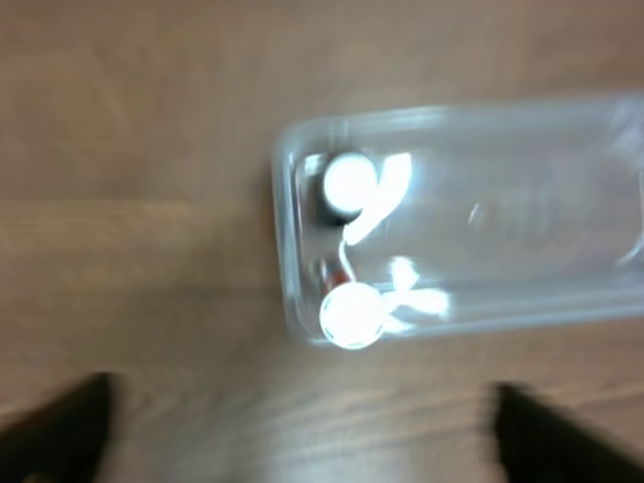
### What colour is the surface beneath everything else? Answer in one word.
Brown

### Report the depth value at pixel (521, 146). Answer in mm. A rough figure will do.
~359 mm.

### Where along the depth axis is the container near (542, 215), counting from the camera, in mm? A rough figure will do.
~363 mm.

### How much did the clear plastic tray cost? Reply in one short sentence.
I can't tell the tray's price from this photo.

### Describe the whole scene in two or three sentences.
A clear, rectangular tray sits on a brown, wood-grained surface and runs off the right side of the view. Two small items with bright white, round tops are near its left end, and there is strong glare around them. The picture is blurry, and two dark shapes, probably the gripper's fingers, show at the bottom corners.

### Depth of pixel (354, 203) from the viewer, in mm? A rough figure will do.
~238 mm.

